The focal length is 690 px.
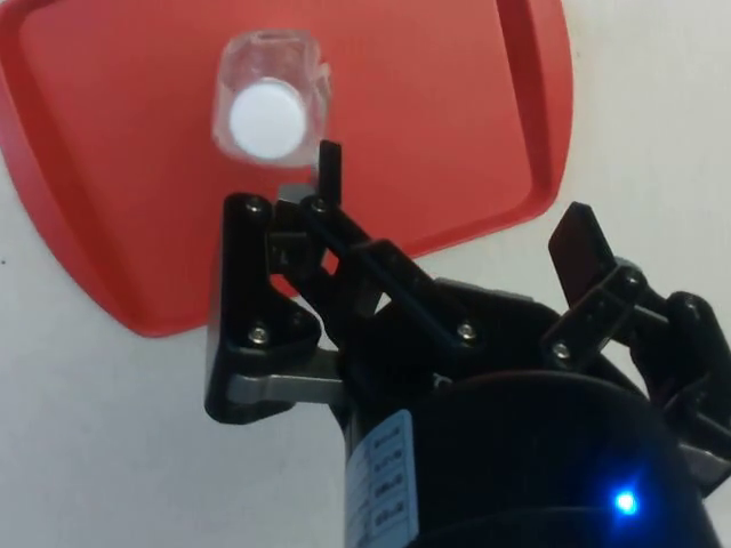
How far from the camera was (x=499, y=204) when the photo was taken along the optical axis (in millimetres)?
542

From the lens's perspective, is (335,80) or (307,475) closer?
(335,80)

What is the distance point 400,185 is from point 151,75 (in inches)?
7.62

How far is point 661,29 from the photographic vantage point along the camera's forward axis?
1.667 feet

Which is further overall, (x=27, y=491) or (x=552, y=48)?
(x=27, y=491)

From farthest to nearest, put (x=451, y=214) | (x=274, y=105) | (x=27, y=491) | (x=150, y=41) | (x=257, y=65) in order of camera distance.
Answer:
(x=27, y=491), (x=451, y=214), (x=150, y=41), (x=257, y=65), (x=274, y=105)

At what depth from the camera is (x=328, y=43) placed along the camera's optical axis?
0.489 meters

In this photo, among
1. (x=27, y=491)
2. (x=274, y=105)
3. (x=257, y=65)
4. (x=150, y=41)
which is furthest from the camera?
(x=27, y=491)

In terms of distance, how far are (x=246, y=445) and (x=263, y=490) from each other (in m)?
0.050

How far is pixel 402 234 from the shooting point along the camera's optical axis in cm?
54.4

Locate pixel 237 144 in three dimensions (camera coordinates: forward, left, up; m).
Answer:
(0.290, 0.054, 0.059)

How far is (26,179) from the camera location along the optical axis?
0.483 metres

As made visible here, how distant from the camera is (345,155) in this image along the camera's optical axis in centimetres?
51.9

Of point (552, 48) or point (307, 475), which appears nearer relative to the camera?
point (552, 48)

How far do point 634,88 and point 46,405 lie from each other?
1.723 ft

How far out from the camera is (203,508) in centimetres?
62.6

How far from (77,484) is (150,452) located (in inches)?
2.75

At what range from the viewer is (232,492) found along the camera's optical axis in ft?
2.043

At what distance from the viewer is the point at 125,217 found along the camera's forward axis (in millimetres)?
521

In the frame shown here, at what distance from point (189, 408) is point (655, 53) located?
1.506 feet

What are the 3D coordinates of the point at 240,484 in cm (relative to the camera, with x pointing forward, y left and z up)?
(62.0, 11.3, -17.6)

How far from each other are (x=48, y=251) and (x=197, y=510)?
263 millimetres

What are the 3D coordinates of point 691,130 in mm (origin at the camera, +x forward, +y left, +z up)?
(539, -249, 120)
